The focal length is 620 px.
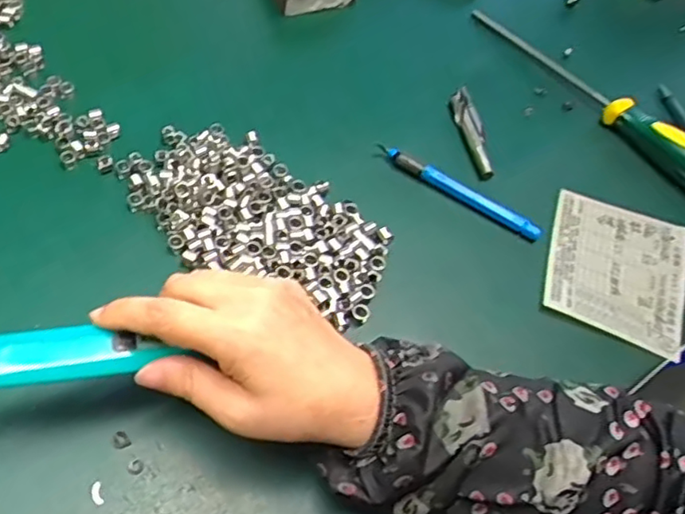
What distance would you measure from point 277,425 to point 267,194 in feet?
0.609

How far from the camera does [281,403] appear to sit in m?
0.276

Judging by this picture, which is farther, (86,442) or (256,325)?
(86,442)

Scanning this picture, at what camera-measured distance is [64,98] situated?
0.439 meters

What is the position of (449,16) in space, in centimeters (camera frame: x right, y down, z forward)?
(9.4, -21.8, 59.0)

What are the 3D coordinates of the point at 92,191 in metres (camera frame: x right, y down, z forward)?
(-0.169, -0.044, 0.403)

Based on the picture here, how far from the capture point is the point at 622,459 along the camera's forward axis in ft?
1.039

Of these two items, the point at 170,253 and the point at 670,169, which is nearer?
the point at 170,253

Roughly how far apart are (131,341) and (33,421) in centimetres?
8.8

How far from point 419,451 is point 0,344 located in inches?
7.65

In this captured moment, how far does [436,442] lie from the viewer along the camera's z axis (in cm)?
29.0

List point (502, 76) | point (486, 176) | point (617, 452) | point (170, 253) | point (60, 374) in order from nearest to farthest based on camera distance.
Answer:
1. point (60, 374)
2. point (617, 452)
3. point (170, 253)
4. point (486, 176)
5. point (502, 76)

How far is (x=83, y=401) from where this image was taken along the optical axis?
1.072ft

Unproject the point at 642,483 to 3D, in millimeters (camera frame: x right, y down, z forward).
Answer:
(135, 104, 313)

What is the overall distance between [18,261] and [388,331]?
0.290 m

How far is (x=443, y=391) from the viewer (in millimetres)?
301

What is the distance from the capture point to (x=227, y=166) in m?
0.420

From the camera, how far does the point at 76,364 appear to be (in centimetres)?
27.1

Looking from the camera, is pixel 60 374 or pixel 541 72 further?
pixel 541 72

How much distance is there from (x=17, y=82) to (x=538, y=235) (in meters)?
0.389

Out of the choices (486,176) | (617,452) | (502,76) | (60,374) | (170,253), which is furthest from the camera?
(502,76)

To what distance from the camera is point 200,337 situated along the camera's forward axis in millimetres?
266

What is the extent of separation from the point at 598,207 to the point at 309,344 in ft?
0.952
